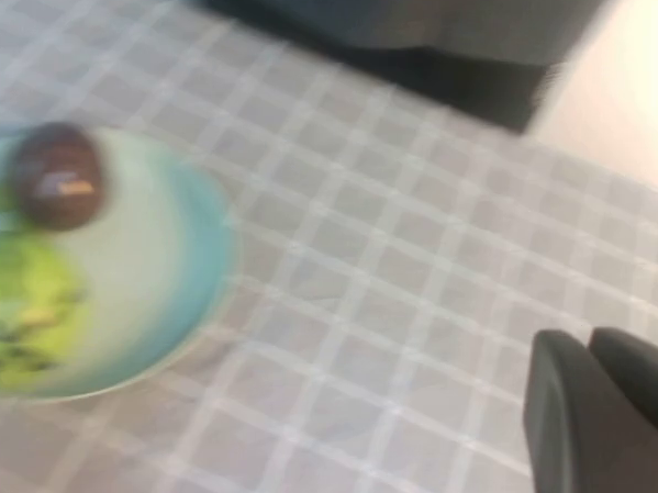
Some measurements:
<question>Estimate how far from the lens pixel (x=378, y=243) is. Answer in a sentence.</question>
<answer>Its depth is about 18.6 in.</answer>
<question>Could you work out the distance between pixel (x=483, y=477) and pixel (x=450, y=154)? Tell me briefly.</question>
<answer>Estimated: 10.4 in.</answer>
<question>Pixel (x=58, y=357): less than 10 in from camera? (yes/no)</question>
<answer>no</answer>
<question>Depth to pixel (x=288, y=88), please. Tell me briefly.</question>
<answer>About 21.6 in.</answer>
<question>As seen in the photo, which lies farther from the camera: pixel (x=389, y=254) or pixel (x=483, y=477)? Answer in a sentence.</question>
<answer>That's pixel (x=389, y=254).</answer>
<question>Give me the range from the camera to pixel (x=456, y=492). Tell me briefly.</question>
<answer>14.7 in from the camera.</answer>
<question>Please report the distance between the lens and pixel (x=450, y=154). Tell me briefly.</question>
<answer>21.5 in from the camera.</answer>
